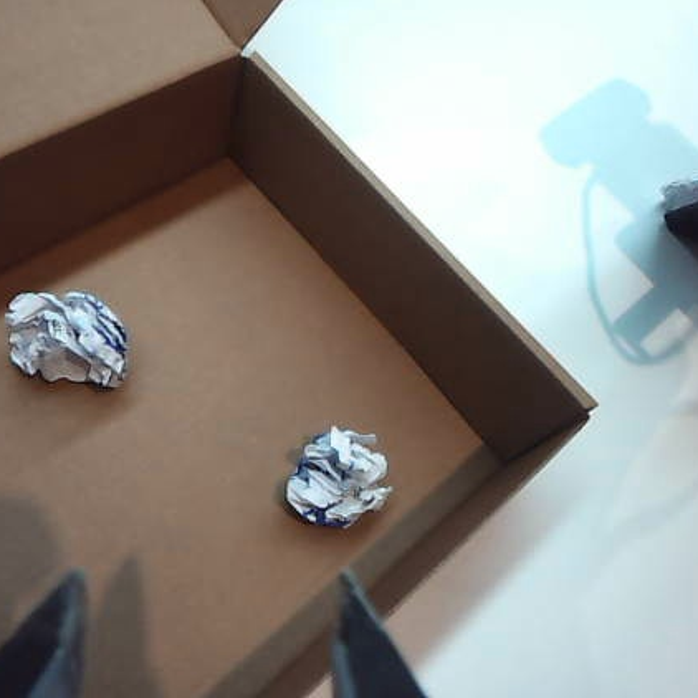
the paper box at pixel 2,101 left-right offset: 9 cm left
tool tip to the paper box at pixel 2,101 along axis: 20 cm
